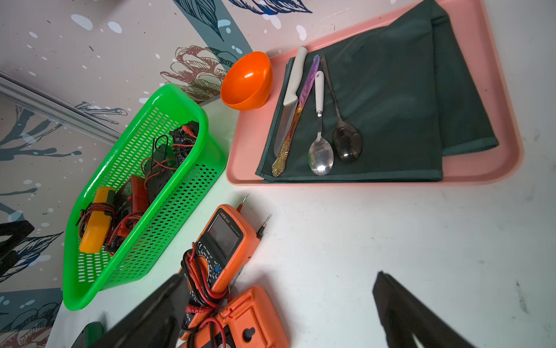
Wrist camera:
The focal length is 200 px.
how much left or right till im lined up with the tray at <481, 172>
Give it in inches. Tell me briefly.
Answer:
For the tray at <481, 172>: 8.2 inches to the right.
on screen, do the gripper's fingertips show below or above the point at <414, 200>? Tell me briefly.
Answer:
The gripper's fingertips appear below the point at <414, 200> in the picture.
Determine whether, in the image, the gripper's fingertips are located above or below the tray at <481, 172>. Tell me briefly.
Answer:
The gripper's fingertips appear below the tray at <481, 172> in the image.
